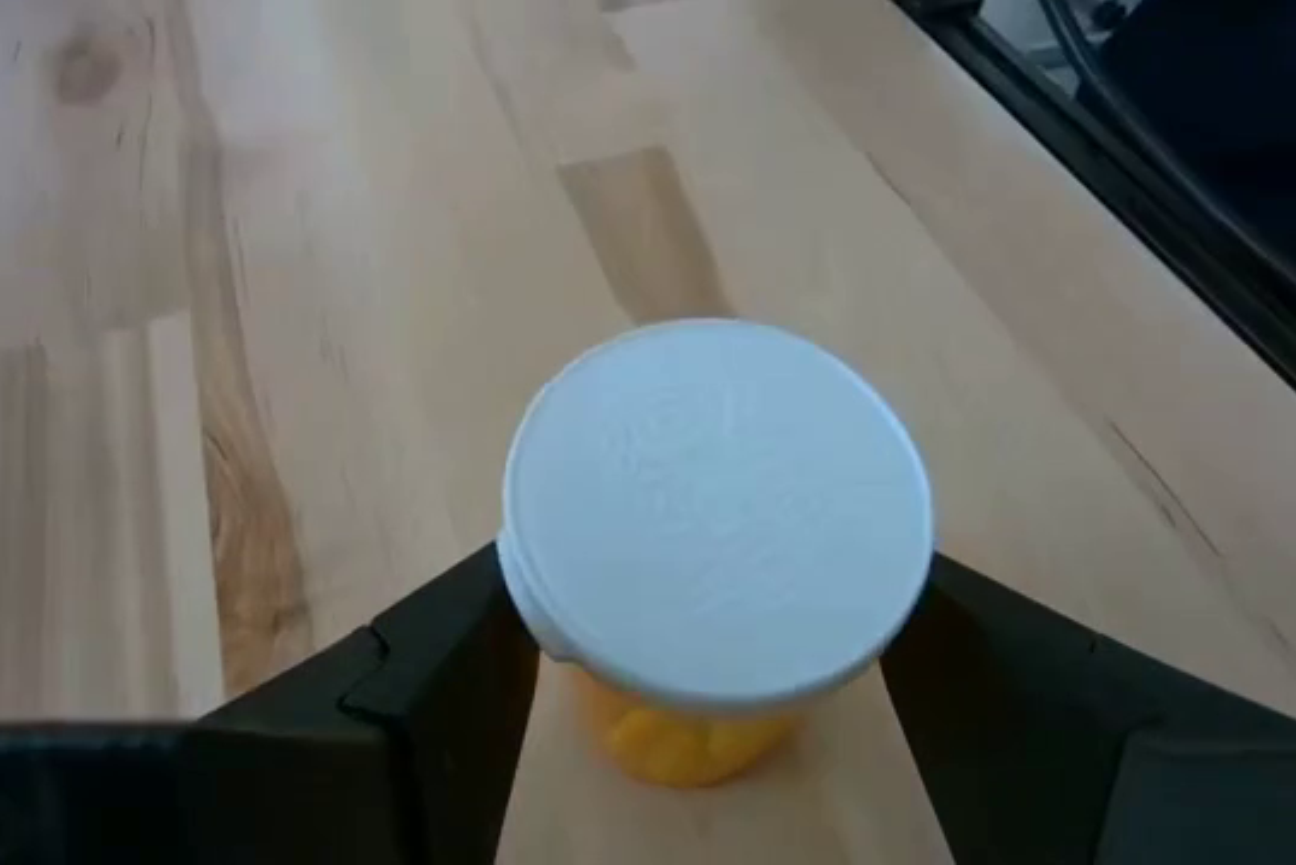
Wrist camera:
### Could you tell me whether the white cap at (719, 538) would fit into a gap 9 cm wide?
Yep.

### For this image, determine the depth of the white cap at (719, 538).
Its depth is about 8.0 cm.

